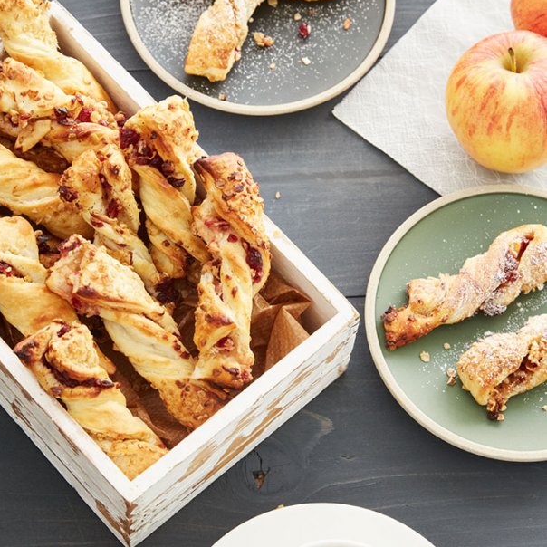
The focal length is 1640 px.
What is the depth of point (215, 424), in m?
0.99
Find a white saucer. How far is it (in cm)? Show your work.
Position in the image: (321, 528)
Opposite edges: (222, 537), (432, 546)
Size in pixels = √((432 - 222)² + (546 - 537)²) = 210 px
Physical size ≈ 13.2 cm
Distance = focal length · physical size / size in pixels = 1640 · 13.2 / 210 = 103.1 cm
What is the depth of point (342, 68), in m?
1.24
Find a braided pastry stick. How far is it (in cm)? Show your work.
Position in the image: (228, 270)
Opposite edges: (225, 386), (232, 154)
Size in pixels = √((232 - 225)² + (386 - 154)²) = 232 px
Physical size ≈ 14.3 cm
Distance = focal length · physical size / size in pixels = 1640 · 14.3 / 232 = 101.1 cm
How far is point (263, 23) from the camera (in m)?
1.26
